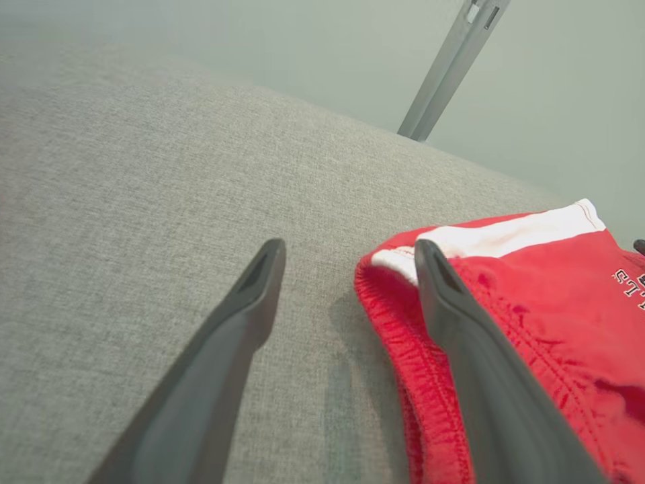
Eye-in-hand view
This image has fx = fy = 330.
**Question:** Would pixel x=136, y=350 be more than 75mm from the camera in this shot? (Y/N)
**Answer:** Y

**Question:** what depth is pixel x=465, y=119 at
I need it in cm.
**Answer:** Roughly 64.8cm.

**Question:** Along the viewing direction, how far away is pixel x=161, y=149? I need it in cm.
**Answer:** 19.9cm from the camera.

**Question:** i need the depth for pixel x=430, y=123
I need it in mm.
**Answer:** I'd say 654mm.

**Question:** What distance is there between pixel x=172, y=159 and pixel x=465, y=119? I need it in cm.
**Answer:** Approximately 62.6cm.

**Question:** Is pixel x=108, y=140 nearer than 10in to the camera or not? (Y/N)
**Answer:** Y

